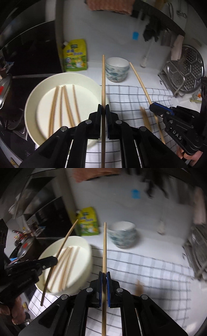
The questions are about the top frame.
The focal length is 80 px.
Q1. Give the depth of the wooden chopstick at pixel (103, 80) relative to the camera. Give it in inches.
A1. 5.9 inches

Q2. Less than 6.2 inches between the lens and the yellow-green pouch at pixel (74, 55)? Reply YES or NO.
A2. NO

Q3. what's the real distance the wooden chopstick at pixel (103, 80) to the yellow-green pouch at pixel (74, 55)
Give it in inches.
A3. 12.3 inches

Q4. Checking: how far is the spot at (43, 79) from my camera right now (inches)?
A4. 14.1 inches

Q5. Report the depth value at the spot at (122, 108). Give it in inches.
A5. 12.2 inches

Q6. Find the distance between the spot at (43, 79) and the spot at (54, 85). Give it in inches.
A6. 6.1 inches

